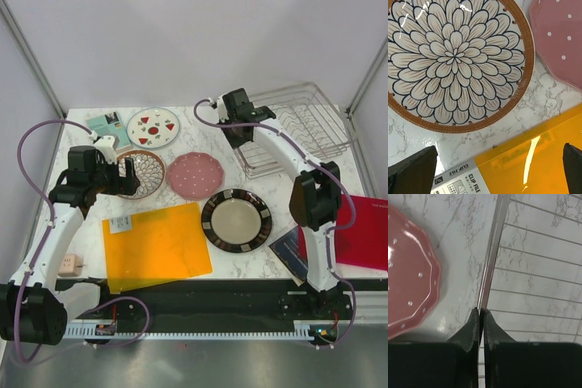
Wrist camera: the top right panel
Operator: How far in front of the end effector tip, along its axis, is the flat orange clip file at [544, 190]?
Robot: 5.0 centimeters ahead.
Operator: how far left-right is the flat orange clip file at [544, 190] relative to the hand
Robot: Looks like 6.5 centimeters to the right.
